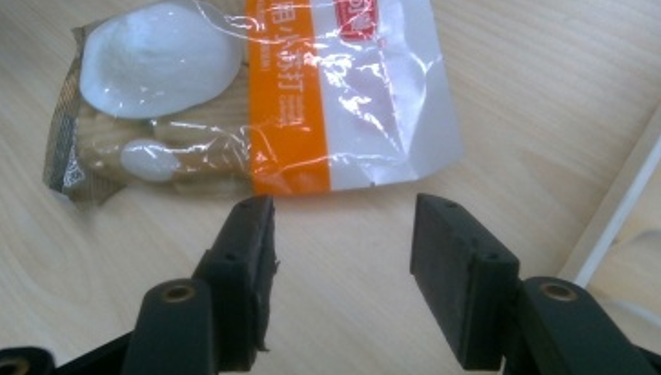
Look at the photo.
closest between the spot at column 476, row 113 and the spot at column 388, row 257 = spot at column 388, row 257
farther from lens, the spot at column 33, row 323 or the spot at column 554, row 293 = spot at column 33, row 323
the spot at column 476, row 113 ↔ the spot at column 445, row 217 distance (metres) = 0.134
